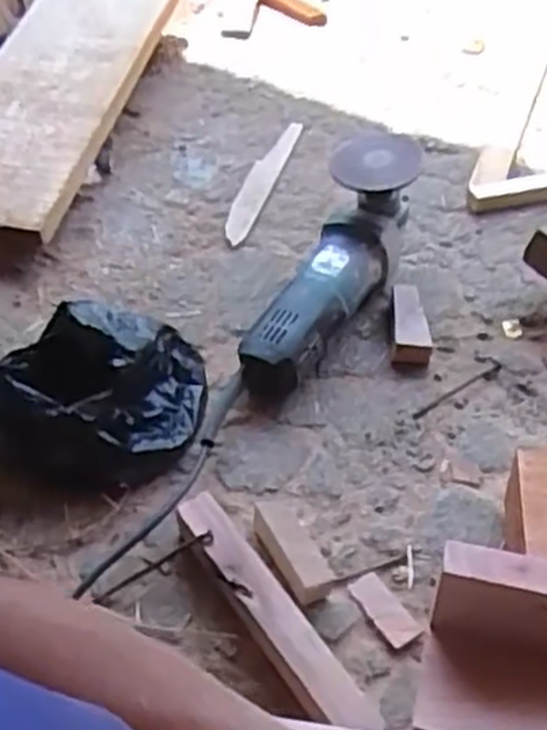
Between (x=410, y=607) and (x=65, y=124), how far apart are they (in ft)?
2.111

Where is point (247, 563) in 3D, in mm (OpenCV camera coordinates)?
(-18, 140, 618)

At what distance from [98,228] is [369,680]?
0.557 m

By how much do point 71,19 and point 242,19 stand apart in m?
0.298

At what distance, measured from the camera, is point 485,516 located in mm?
693

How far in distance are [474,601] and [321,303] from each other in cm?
35.9

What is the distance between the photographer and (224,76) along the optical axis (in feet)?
3.808

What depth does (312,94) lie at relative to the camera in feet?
3.754

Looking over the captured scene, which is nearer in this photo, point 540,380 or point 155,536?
point 155,536

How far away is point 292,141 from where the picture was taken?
3.518 ft

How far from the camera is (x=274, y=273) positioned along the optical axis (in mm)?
899

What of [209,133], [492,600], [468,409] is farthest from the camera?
[209,133]

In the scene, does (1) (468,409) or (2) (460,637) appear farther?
(1) (468,409)

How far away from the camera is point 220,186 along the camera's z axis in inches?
39.70

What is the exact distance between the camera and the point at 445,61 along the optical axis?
3.911 ft

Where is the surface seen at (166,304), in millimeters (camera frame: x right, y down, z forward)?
(-104, -57, 872)

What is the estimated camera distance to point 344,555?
0.669 meters

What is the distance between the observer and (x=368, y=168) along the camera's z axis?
0.834 meters

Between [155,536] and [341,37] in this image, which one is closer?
[155,536]

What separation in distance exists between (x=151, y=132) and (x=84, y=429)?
0.503m

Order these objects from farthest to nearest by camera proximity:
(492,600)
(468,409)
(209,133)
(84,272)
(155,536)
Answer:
(209,133) → (84,272) → (468,409) → (155,536) → (492,600)

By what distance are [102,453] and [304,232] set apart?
1.231 ft

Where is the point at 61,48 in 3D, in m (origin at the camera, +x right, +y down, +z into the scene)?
(-0.249, -0.371, 1.082)
